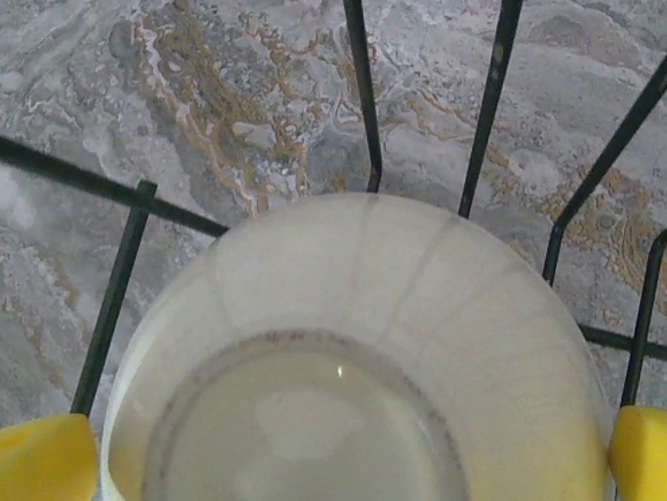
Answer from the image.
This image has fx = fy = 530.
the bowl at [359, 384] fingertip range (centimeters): 2.5
